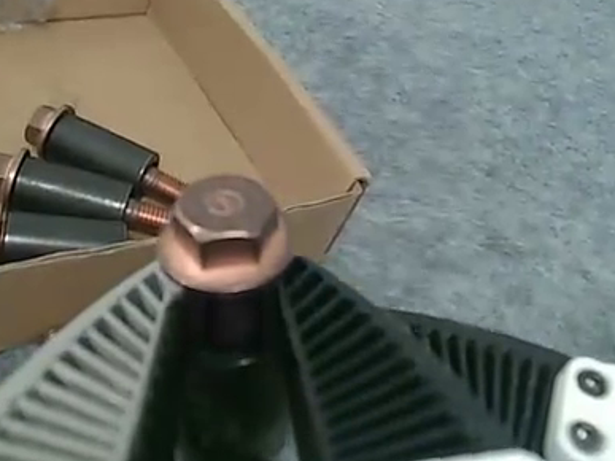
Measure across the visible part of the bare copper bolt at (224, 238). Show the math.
Actual size ≈ 2.1 cm
Opposite edges: (224, 175), (224, 293)
Size in the image = 293 - 175 = 118 px
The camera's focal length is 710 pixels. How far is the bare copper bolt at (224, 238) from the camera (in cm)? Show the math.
Distance = focal length * actual size / size in the image = 710 * 2.1 / 118 = 12.6 cm
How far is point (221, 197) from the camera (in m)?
0.121
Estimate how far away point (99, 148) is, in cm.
26.1
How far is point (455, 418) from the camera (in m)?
0.083
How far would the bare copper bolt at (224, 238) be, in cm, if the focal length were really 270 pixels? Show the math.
Distance = focal length * actual size / size in the image = 270 * 2.1 / 118 = 4.8 cm
